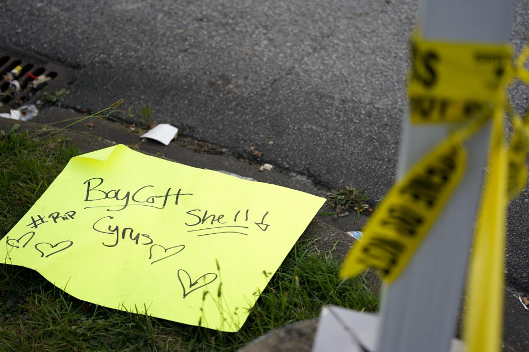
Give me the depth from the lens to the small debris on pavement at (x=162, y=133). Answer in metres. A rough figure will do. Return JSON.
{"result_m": 2.12}
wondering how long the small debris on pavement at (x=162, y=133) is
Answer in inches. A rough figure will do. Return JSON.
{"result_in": 4}
